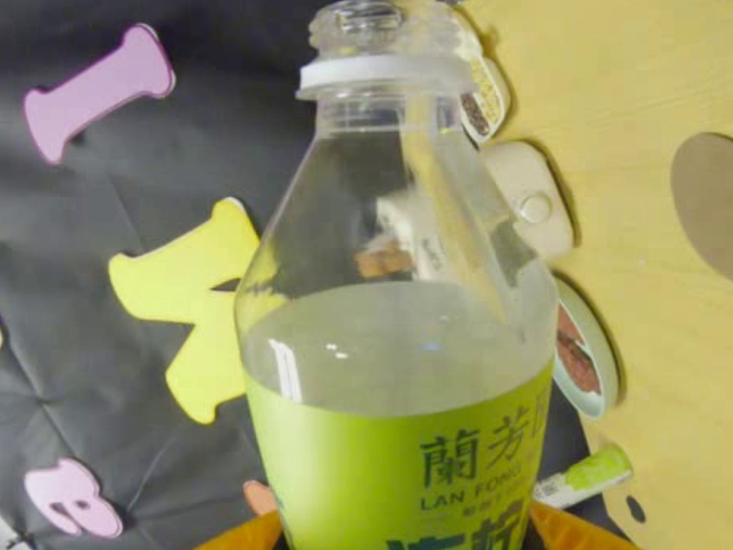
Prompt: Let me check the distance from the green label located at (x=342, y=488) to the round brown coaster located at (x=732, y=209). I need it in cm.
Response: 30.6

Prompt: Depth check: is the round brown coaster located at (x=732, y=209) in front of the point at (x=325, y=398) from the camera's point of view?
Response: Nope.

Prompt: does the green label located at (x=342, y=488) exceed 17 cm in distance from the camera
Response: Nope.

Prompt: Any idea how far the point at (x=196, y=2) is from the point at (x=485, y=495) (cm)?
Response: 86.9

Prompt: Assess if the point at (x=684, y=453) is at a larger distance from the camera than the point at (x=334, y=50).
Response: Yep.

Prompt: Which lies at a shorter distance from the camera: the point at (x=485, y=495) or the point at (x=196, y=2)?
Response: point at (x=485, y=495)

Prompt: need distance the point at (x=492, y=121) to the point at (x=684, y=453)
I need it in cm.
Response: 53.2

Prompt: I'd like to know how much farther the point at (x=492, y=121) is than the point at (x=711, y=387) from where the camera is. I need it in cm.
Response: 25.7

